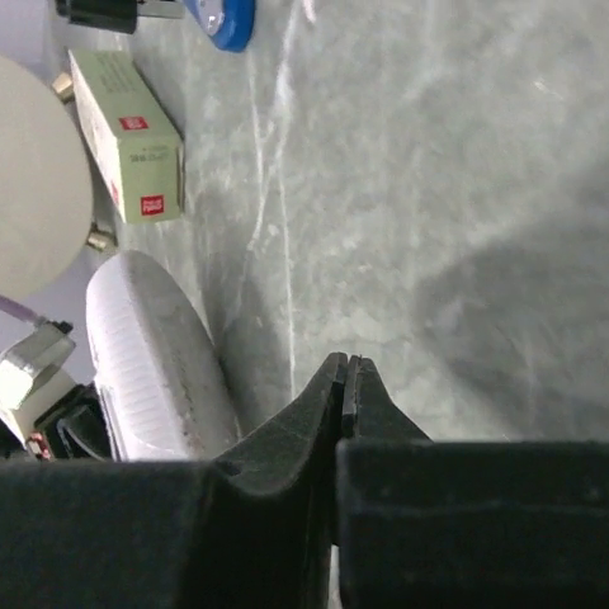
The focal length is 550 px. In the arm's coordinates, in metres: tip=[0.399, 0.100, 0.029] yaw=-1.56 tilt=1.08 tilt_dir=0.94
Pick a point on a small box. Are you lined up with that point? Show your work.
Small box: pixel (128, 132)
Going straight down, the gripper lands at: (413, 353)
Error right in the image ≈ -0.198 m
Error up in the image ≈ 0.060 m
Image right, in the arm's axes = (cos(yaw), sin(yaw)) = (cos(-1.56), sin(-1.56)) = (0.011, -1.000)
Image up, in the arm's axes = (-sin(yaw), cos(yaw)) = (1.000, 0.011)
Move = error right × image right + error up × image up = -0.198 × (0.011, -1.000) + 0.060 × (1.000, 0.011) = (0.058, 0.199) m
Target = tip + move = (0.399, 0.100) + (0.058, 0.199) = (0.457, 0.299) m
Distance to move = √(0.058² + 0.199²) = 0.207 m
Lined up (within 0.02 m)? 0.207 ≥ 0.02, so no
